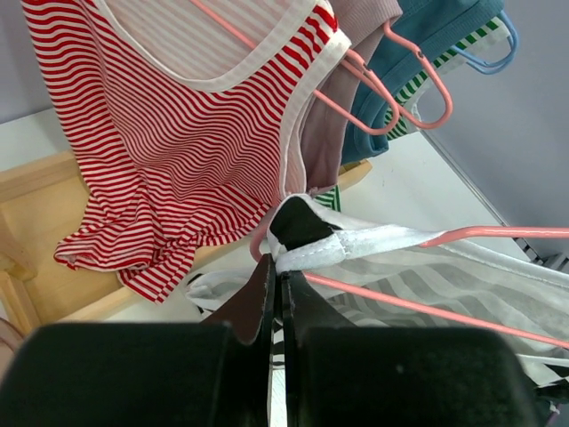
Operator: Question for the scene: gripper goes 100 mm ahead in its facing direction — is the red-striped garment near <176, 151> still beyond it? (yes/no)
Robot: yes
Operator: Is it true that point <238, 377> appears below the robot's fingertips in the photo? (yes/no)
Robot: yes
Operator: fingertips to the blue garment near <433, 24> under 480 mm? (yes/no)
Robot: yes
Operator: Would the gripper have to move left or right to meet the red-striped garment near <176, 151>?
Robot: left
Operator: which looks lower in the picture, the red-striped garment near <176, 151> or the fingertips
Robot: the fingertips
